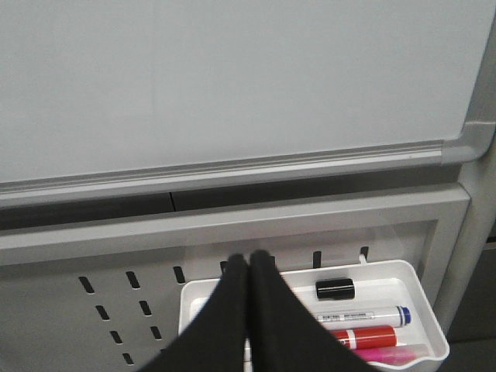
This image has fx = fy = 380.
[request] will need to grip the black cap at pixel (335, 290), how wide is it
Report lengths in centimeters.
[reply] The black cap at pixel (335, 290): about 1.9 centimeters.
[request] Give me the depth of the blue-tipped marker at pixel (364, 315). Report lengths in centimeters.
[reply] I'd estimate 30.8 centimeters.
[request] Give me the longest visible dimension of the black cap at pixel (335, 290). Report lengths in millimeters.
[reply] Approximately 32 millimeters.
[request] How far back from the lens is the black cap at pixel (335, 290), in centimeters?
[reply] It's roughly 33.0 centimeters from the lens.
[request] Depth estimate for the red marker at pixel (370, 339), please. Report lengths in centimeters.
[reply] The depth is 29.1 centimeters.
